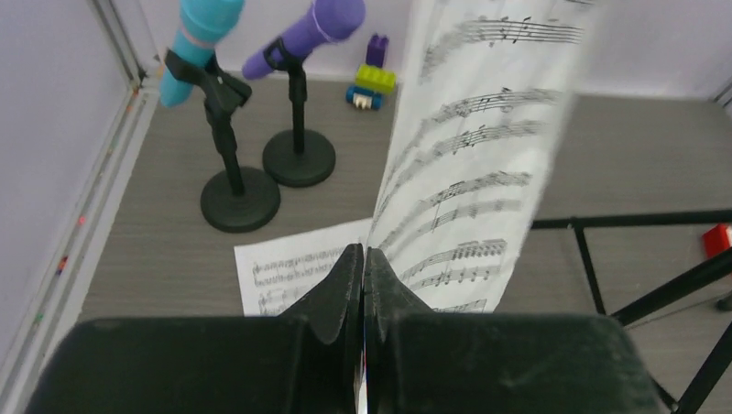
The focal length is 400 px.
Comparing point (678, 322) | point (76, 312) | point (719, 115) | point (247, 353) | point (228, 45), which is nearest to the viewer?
point (247, 353)

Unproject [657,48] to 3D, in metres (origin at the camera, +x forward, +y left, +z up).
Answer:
(0.740, -0.551, 0.301)

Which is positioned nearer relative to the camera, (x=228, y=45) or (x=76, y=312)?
(x=76, y=312)

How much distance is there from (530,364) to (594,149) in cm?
77.9

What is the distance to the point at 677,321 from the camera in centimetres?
52.1

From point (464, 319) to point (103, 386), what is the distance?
0.03 m

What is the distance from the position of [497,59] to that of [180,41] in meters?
0.29

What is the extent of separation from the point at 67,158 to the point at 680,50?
1.06 metres

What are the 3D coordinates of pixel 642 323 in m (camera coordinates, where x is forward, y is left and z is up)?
(0.513, -0.365, -0.154)

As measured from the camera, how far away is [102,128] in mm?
627

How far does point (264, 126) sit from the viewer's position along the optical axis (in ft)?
2.14

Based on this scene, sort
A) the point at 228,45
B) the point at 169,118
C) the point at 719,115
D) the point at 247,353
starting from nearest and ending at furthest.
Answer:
the point at 247,353 < the point at 169,118 < the point at 228,45 < the point at 719,115

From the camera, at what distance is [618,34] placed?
0.72 meters

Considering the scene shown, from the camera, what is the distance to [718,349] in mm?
312

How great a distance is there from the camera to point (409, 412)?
29mm

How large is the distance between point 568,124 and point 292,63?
0.53 meters

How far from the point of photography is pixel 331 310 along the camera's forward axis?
0.09m

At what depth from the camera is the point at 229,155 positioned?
18.66 inches

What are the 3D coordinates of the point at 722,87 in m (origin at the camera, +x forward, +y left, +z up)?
(0.821, -0.748, 0.251)

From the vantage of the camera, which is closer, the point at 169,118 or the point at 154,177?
the point at 154,177

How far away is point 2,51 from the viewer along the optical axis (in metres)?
0.44

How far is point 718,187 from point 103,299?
3.130 ft

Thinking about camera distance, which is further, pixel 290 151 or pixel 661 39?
pixel 661 39
